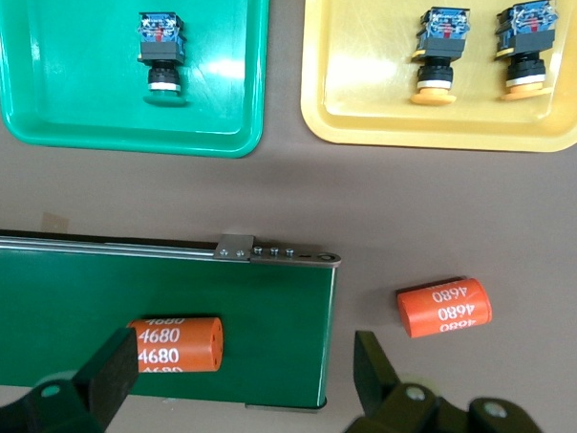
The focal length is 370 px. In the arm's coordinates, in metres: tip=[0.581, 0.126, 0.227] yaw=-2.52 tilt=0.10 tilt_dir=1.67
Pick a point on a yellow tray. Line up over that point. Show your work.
Yellow tray: at (361, 16)
Going straight down, the gripper lands at: (272, 217)
Error right in the image: about 0.087 m
Error up in the image: about 0.191 m
Image right, in the arm's axes = (cos(yaw), sin(yaw)) = (cos(-2.52), sin(-2.52)) = (-0.813, -0.582)
Image up, in the arm's axes = (-sin(yaw), cos(yaw)) = (0.582, -0.813)
Move = error right * image right + error up * image up = 0.087 * (-0.813, -0.582) + 0.191 * (0.582, -0.813) = (0.040, -0.206) m
Goal = tip + move = (0.581, 0.126) + (0.040, -0.206) = (0.621, -0.080) m
Distance to move = sqrt(0.040^2 + (-0.206)^2) = 0.210 m
Lined up to begin with (within 0.02 m)? 0.210 >= 0.02, so no
